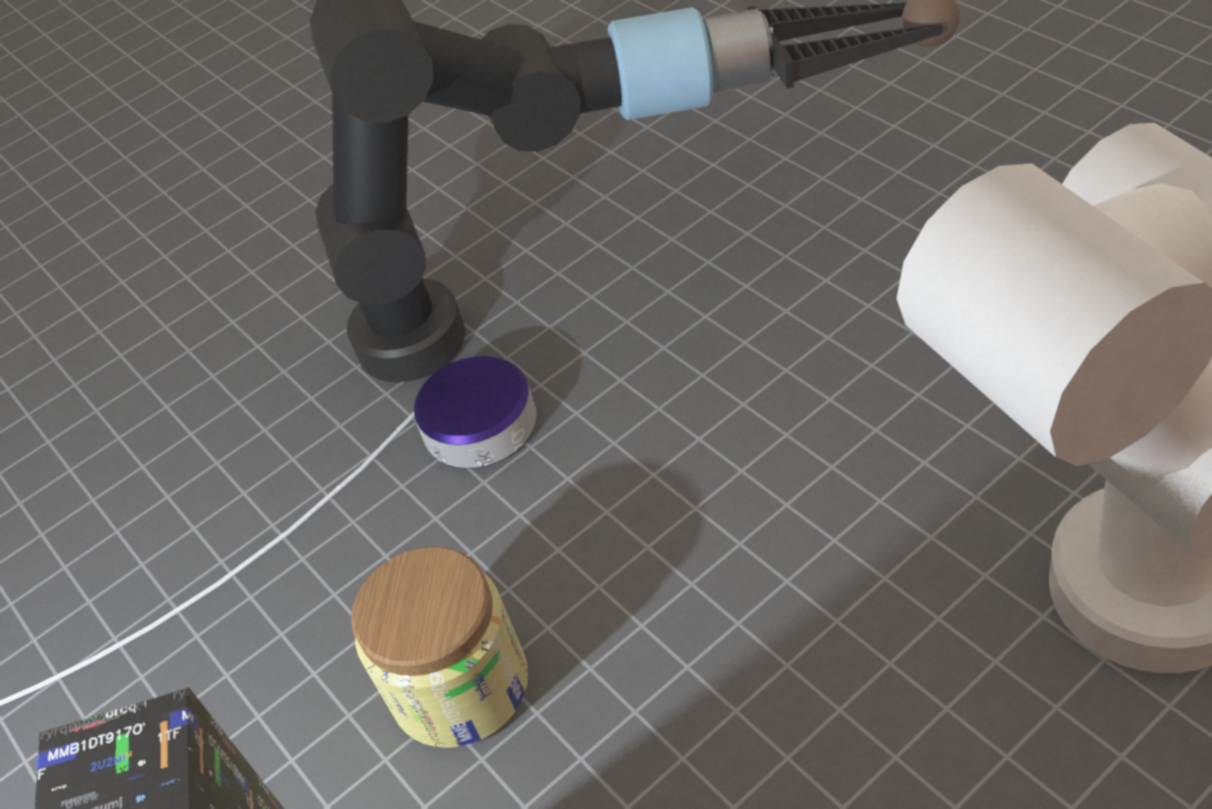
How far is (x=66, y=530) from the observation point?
1001mm

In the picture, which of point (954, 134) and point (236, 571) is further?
point (954, 134)

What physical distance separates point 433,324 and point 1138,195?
545 millimetres

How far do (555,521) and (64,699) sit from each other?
0.345m

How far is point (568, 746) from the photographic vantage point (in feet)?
2.656

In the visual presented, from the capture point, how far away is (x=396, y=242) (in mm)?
952

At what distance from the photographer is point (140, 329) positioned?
114.1 centimetres

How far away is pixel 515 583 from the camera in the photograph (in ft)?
2.941

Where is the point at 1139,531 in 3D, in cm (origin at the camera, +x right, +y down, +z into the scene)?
(28.6, 6.8, 72.6)

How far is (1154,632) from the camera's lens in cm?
75.3

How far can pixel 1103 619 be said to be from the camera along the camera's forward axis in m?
0.764

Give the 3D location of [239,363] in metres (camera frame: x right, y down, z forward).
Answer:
(-0.295, -0.033, 1.090)

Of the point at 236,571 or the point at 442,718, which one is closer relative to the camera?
the point at 442,718

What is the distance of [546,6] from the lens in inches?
53.83

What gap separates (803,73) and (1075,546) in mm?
391

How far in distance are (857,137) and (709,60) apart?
0.694 ft

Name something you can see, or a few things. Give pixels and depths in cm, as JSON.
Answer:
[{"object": "jar", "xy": [439, 646], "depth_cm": 75.7}]

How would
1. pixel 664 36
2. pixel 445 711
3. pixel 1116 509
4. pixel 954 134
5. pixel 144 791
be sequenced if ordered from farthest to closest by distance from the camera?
pixel 954 134, pixel 664 36, pixel 445 711, pixel 1116 509, pixel 144 791
